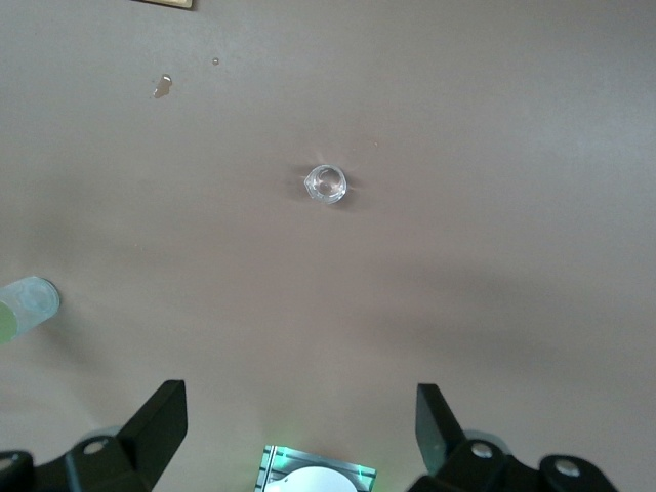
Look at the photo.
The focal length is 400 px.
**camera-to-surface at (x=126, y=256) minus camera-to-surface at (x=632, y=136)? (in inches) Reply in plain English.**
Roughly 3.2 in.

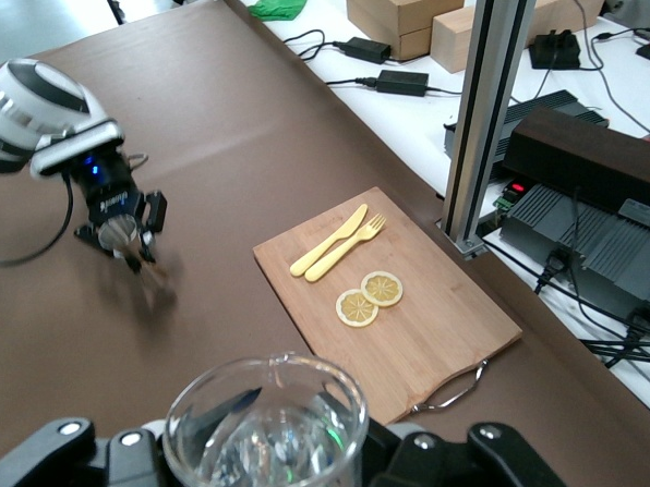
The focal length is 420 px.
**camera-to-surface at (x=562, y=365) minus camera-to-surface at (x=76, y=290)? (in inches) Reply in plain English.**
Roughly -6.1 in.

